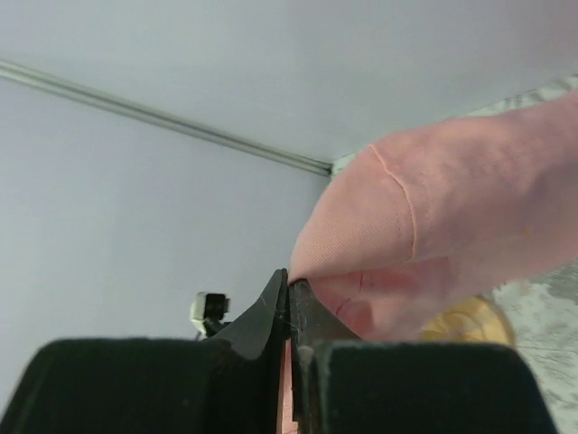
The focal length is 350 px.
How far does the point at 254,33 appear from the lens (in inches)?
20.24

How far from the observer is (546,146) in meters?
0.143

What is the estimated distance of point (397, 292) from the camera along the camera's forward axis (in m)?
0.155

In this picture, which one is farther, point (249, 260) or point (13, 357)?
point (249, 260)

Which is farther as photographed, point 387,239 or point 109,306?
point 109,306

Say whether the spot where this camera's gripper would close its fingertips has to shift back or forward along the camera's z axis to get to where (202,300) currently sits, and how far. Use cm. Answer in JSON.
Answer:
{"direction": "forward", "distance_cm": 39.3}

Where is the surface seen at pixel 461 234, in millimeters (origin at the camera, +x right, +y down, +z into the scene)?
(70, 6, 144)

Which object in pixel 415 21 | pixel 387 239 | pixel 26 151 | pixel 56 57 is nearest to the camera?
pixel 387 239

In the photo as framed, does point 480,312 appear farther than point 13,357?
No

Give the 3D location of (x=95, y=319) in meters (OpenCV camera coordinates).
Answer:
(-0.437, 0.218, 0.777)

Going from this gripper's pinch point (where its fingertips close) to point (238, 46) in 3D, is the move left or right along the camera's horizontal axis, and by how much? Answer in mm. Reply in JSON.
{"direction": "left", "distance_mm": 83}

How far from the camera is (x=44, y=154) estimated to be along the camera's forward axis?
2.439ft

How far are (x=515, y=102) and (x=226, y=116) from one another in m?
0.578

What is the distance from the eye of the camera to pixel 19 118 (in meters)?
0.724

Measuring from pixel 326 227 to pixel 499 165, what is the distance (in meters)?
0.076

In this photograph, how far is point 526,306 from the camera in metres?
0.512

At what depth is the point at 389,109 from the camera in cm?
70.5

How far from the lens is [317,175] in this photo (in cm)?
107.5

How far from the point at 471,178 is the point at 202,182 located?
0.827 meters

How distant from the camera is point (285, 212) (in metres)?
1.019

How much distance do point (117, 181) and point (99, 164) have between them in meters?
0.053

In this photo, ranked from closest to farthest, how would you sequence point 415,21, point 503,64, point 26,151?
point 415,21, point 503,64, point 26,151

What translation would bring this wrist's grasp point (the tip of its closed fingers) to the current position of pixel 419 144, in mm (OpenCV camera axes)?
(55, -51, 0)

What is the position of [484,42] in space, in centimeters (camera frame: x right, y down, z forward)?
(26.4, -24.5, 48.0)

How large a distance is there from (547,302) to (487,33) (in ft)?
1.232

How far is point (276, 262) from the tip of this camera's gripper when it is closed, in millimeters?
855

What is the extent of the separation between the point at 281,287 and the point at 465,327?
1.799 feet
